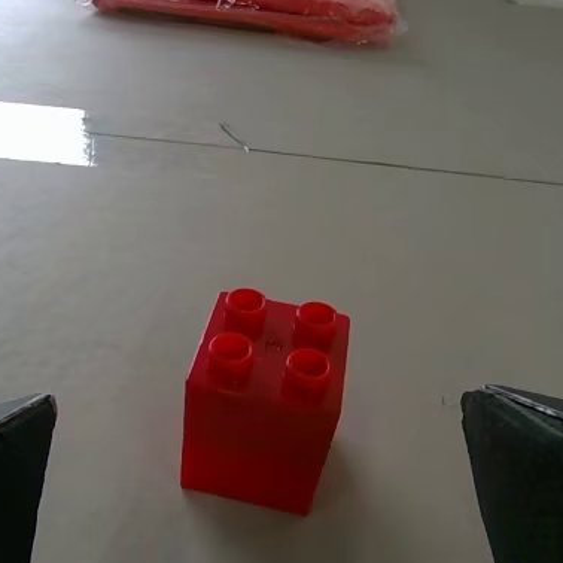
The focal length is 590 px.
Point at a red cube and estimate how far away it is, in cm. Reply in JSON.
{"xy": [264, 401], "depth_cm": 11.5}
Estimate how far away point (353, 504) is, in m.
0.13
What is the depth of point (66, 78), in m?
0.30
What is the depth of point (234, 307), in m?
0.12
